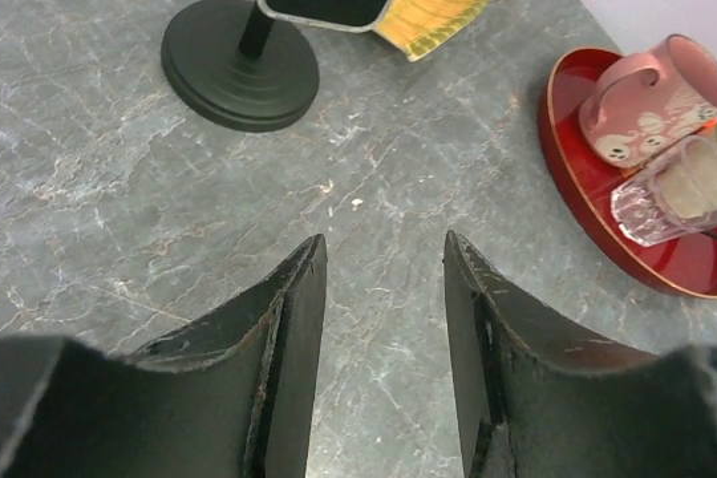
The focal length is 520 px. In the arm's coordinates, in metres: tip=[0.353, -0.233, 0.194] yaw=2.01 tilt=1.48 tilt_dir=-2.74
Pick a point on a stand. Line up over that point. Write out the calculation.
Stand: pixel (255, 81)
Going straight down, the gripper lands at: (245, 382)
Error right in the picture: about -0.028 m
Error up in the picture: about 0.193 m
Picture right, in the arm's axes = (cos(yaw), sin(yaw)) = (cos(2.01), sin(2.01)) = (-0.425, 0.905)
Picture up, in the arm's axes = (-sin(yaw), cos(yaw)) = (-0.905, -0.425)
Move = error right * picture right + error up * picture up = -0.028 * (-0.425, 0.905) + 0.193 * (-0.905, -0.425) = (-0.163, -0.107) m
New position = tip + move = (0.353, -0.233) + (-0.163, -0.107) = (0.190, -0.340) m
Length of the move = sqrt((-0.163)^2 + (-0.107)^2) = 0.195 m
Lined up to begin with (within 0.02 m)? 0.195 >= 0.02, so no
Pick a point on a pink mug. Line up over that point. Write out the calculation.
Pink mug: pixel (663, 93)
Going straight down, the gripper lands at: (245, 382)
Error right in the picture: about 0.310 m
Error up in the picture: about 0.259 m
Picture right, in the arm's axes = (cos(yaw), sin(yaw)) = (cos(2.01), sin(2.01)) = (-0.425, 0.905)
Picture up, in the arm's axes = (-sin(yaw), cos(yaw)) = (-0.905, -0.425)
Move = error right * picture right + error up * picture up = 0.310 * (-0.425, 0.905) + 0.259 * (-0.905, -0.425) = (-0.366, 0.170) m
New position = tip + move = (0.353, -0.233) + (-0.366, 0.170) = (-0.013, -0.063) m
Length of the move = sqrt((-0.366)^2 + 0.170^2) = 0.404 m
Lined up to begin with (within 0.02 m)? 0.404 >= 0.02, so no
